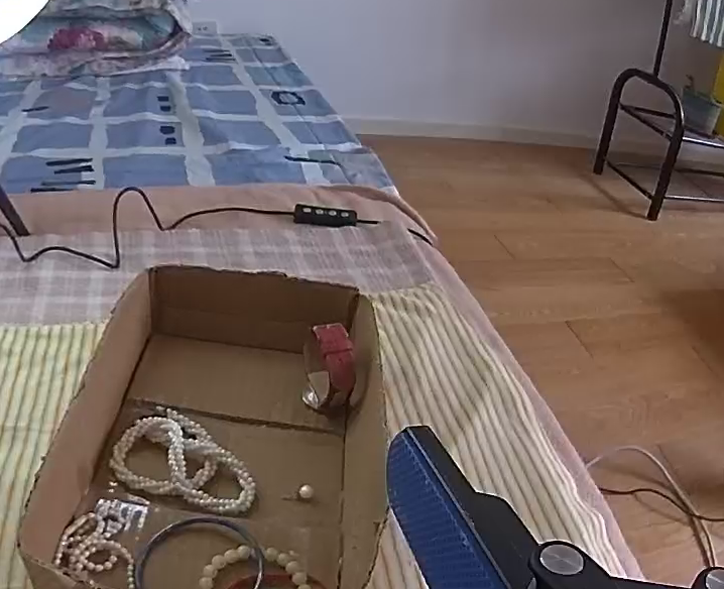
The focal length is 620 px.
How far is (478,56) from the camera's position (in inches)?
72.97

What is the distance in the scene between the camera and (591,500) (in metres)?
0.41

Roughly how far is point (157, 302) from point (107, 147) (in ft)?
1.55

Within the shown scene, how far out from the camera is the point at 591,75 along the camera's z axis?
6.511 ft

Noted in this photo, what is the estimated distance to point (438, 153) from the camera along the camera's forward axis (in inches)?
72.63

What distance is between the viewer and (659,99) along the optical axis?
6.223 ft

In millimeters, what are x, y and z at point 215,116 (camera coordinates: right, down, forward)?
(-232, -292, 966)

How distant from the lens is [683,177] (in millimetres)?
2036

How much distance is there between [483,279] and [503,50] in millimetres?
957

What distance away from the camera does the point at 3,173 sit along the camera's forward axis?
0.70 metres

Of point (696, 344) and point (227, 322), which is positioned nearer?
point (227, 322)

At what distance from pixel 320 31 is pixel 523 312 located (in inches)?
39.70

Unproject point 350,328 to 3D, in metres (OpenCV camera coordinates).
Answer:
(-0.008, 0.025, 0.465)

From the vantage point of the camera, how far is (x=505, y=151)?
195.7 centimetres

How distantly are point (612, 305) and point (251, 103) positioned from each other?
0.85 meters

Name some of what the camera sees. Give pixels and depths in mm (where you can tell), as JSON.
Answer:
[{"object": "smaller pearl strand", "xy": [90, 547]}, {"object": "white pearl necklace", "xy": [181, 456]}, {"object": "red watch", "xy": [334, 370], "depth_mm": 389}, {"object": "dark bangle", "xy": [191, 542]}, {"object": "open cardboard box", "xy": [90, 395], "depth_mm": 335}, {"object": "loose pearl", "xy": [307, 491], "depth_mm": 361}]

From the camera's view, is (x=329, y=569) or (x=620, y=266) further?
(x=620, y=266)

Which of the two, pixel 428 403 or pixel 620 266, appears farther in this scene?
pixel 620 266
